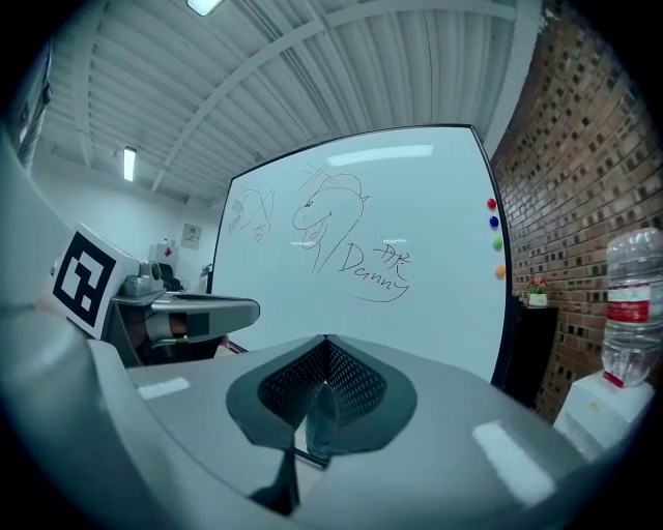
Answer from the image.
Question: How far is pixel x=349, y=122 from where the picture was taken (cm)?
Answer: 142.3 cm

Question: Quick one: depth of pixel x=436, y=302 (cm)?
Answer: 33.6 cm

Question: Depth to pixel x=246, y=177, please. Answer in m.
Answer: 0.730 m

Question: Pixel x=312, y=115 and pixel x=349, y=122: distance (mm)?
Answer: 423 mm

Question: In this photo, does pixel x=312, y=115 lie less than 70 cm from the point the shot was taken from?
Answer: No

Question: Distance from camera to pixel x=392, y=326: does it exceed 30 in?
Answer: No

